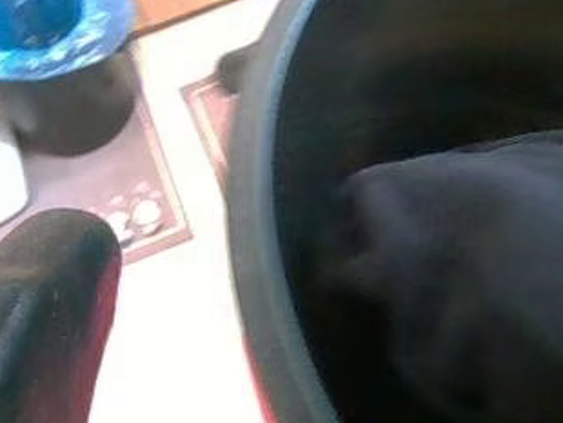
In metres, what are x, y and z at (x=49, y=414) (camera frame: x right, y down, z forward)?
(-0.023, 0.020, 0.075)

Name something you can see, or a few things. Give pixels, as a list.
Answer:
- blue-lined bin (35, 31)

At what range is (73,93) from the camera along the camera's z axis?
1.03 meters

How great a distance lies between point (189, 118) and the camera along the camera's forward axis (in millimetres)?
1038

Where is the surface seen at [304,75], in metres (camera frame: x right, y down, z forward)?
(0.006, -0.036, 0.193)

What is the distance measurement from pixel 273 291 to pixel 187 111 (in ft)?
3.02

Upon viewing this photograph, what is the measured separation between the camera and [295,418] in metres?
0.13

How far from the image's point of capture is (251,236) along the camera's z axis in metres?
0.16

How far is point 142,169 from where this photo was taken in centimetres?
104.3

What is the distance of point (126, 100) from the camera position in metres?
1.10

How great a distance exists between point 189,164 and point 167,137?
5.9 centimetres

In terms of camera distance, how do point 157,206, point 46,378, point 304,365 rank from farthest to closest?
1. point 157,206
2. point 304,365
3. point 46,378

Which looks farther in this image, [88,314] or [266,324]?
[266,324]

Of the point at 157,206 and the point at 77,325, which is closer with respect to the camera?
the point at 77,325

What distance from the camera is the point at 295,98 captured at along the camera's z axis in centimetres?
19.0

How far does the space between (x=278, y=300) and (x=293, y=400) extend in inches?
0.83

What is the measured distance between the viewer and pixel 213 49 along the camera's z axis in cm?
108.5

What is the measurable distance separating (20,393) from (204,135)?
96.5 centimetres
